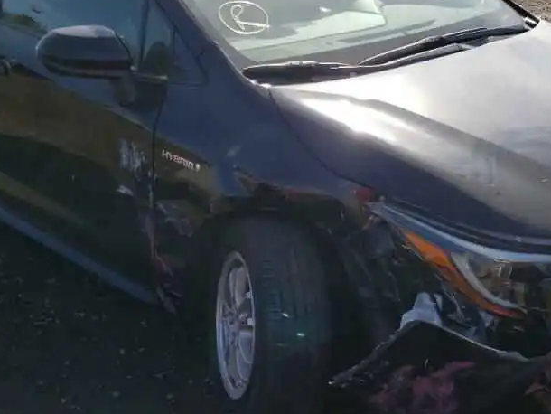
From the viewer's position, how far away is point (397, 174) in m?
2.70

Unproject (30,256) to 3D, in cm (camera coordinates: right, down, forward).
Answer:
(-113, 23, 454)

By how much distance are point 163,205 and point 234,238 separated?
35 centimetres

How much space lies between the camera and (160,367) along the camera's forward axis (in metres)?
3.63

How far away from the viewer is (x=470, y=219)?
2575 millimetres

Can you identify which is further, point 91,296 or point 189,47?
point 91,296

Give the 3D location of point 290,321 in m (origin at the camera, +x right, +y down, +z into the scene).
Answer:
(0.04, 0.33, 2.83)

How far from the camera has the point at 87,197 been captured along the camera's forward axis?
144 inches

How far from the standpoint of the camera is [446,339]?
2.54 meters

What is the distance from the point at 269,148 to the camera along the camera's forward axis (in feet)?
9.63

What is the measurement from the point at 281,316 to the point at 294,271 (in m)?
0.14

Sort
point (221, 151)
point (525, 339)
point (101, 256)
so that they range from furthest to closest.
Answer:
1. point (101, 256)
2. point (221, 151)
3. point (525, 339)

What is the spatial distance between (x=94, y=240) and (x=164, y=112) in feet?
2.30

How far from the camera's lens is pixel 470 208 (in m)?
2.60

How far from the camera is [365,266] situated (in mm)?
2704

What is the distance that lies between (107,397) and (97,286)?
2.85ft

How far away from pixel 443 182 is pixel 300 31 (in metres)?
1.05

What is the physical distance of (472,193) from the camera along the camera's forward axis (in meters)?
2.64

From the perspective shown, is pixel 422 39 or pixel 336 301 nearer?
pixel 336 301

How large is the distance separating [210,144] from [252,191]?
9.3 inches

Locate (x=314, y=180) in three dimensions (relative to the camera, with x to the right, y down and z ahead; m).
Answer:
(0.11, -0.08, 2.81)

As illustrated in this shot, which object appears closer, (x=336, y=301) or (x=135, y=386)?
(x=336, y=301)

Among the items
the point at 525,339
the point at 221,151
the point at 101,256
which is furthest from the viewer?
the point at 101,256
